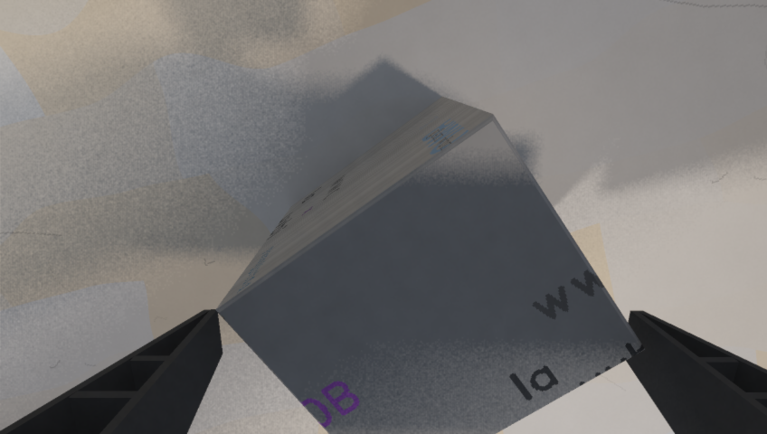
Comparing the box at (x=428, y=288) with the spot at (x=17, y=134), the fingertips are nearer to the box.
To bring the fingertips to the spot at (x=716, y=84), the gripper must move 104 mm to the right, 52 mm up and 69 mm forward.
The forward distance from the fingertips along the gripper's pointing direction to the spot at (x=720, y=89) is 69 mm.
